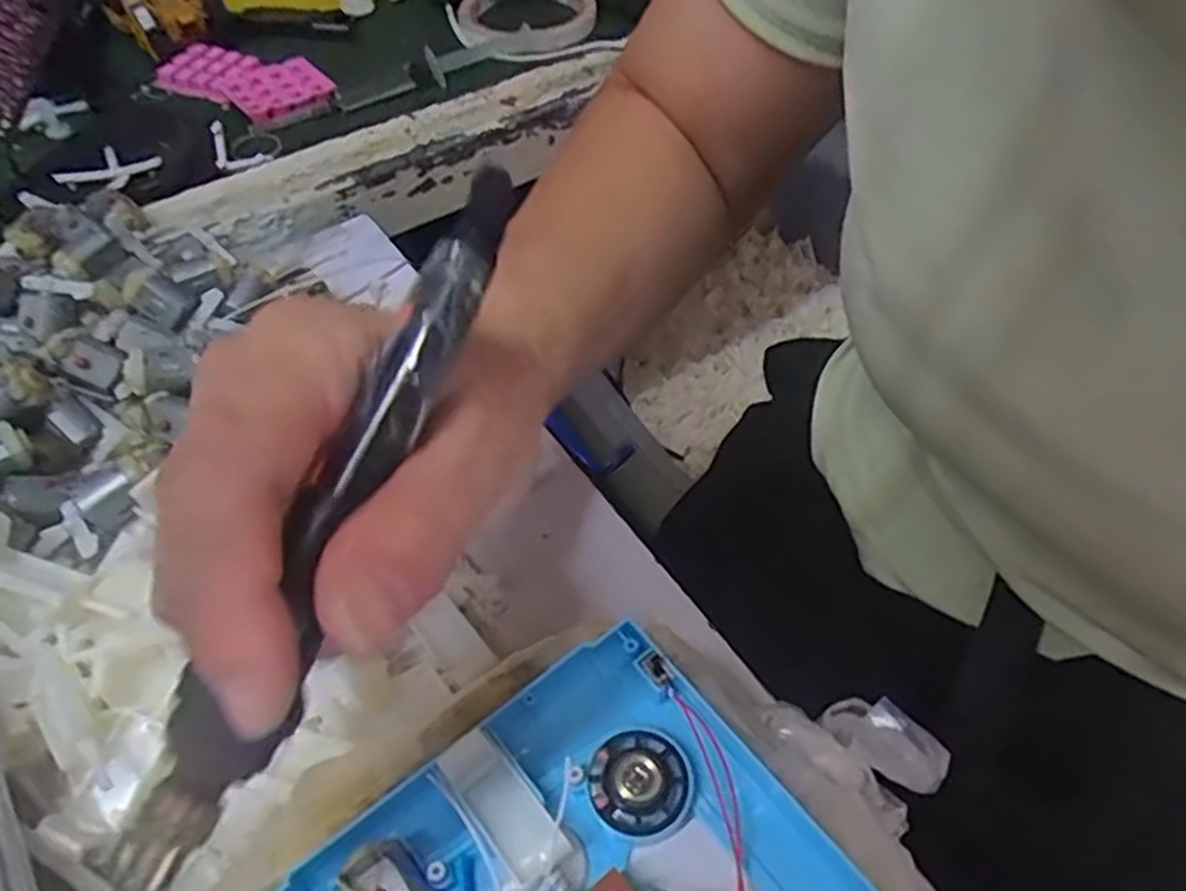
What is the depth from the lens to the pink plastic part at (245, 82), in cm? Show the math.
Edge pixels: (156, 72), (333, 96)
Actual size across the view ~ 11.5 cm
Size in pixels = sqrt((333 - 156)**2 + (96 - 72)**2) = 179 px
Focal length ~ 810 px
Depth = focal length * actual size / size in pixels = 810 * 11.5 / 179 = 52.0 cm
